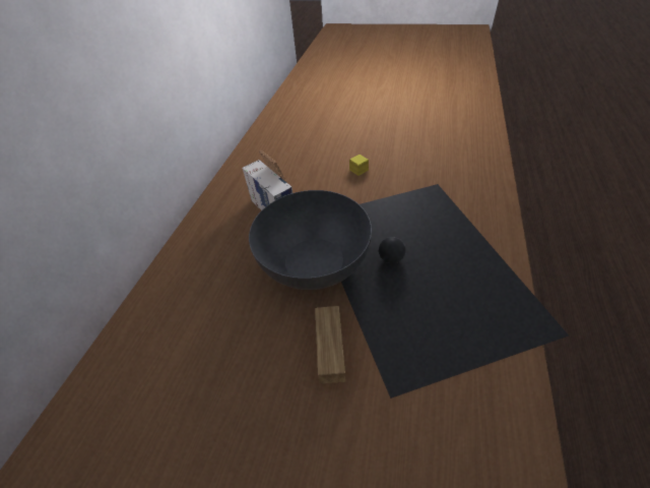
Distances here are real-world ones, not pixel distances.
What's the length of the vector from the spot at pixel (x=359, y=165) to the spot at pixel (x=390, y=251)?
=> About 22.7 cm
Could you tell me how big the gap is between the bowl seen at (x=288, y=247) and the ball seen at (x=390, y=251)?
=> About 2.3 cm
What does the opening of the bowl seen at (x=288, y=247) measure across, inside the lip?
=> About 16.8 cm
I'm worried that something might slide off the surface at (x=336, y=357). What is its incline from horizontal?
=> About 0°
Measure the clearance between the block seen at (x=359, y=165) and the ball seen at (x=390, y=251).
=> About 19.3 cm
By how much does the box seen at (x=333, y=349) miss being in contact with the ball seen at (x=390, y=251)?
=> About 10.6 cm
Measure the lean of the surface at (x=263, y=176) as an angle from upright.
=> About 90°
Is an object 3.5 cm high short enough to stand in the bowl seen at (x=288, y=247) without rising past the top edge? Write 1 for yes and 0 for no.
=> 1
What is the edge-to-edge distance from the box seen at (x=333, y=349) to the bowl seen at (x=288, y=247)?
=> About 2.4 cm
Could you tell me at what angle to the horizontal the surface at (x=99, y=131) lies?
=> About 90°
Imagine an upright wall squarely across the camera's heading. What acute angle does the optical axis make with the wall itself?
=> About 43°
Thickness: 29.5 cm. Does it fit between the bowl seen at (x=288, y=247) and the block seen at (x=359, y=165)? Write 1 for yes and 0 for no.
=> 0
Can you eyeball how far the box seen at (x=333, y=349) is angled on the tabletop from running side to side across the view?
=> About 87°
